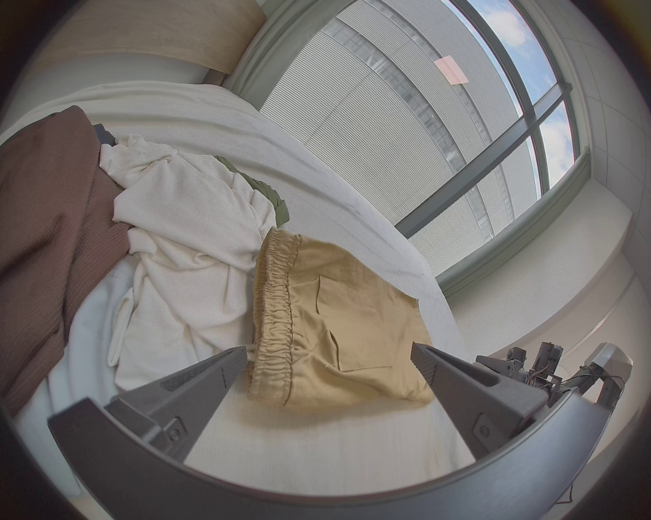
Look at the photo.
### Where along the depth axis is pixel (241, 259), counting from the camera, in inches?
Approximately 6.2 in.

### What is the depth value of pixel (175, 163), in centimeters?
Approximately 15.1 cm.

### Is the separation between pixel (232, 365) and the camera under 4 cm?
No.

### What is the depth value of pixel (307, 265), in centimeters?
Approximately 18.9 cm.

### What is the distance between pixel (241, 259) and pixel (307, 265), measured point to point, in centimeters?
Approximately 6.9 cm.

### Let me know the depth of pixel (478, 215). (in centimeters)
Approximately 124.2 cm.

